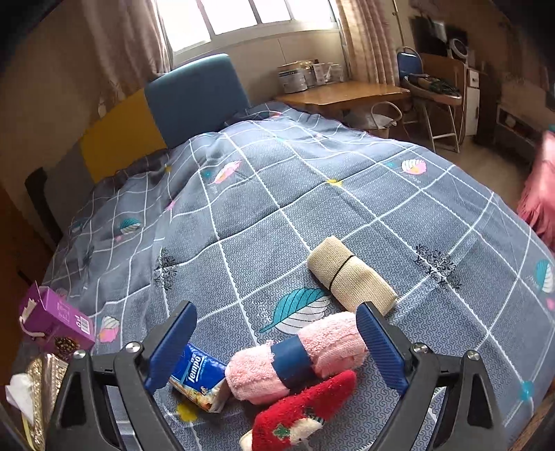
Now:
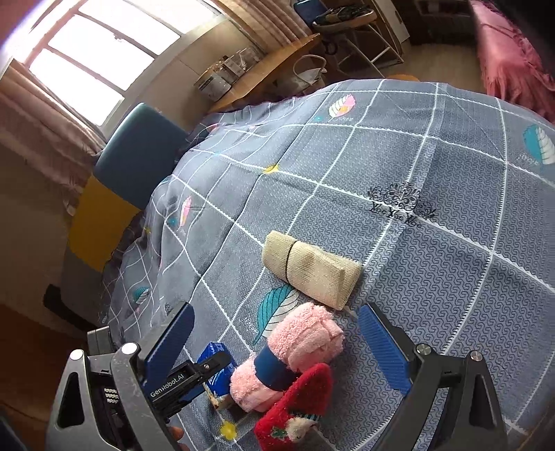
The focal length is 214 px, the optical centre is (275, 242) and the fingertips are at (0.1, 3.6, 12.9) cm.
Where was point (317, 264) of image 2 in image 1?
[372, 283]
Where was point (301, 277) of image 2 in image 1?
[349, 288]
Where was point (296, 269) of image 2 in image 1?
[347, 279]
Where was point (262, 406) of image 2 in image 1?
[263, 398]
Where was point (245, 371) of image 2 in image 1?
[259, 356]
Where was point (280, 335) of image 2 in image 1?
[319, 332]
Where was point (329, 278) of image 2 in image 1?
[379, 300]
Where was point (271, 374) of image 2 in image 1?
[290, 367]
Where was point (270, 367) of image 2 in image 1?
[293, 360]
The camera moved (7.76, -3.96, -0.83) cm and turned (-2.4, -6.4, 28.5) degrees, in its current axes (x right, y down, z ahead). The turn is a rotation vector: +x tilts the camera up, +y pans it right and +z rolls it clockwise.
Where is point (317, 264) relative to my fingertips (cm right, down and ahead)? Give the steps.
Match in image 1: (372, 283)
Lens distortion: too large to triangulate
Depth ~ 17.7 cm
Right of the camera = (x - centre x) * depth / focal length = (317 - 275) * 17.7 / 214 = 3.5 cm
Down from the camera = (y - centre y) * depth / focal length = (264 - 242) * 17.7 / 214 = 1.8 cm
Offset = (right, down, depth) - fingertips = (3.5, 1.8, 17.7) - (0.1, 3.6, 12.9) = (3.4, -1.8, 4.8) cm
Would the fingertips close on that exact spot? no
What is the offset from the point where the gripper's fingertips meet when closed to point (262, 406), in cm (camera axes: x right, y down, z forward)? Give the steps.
Match in image 1: (263, 398)
Lens distortion: too large to triangulate
Depth ~ 15.2 cm
Right of the camera ~ -1.2 cm
Down from the camera ~ 14.9 cm
Offset = (right, down, depth) - fingertips = (-1.2, 14.9, 15.2) - (0.1, 3.6, 12.9) = (-1.3, 11.3, 2.3) cm
Would the fingertips close on that exact spot? no
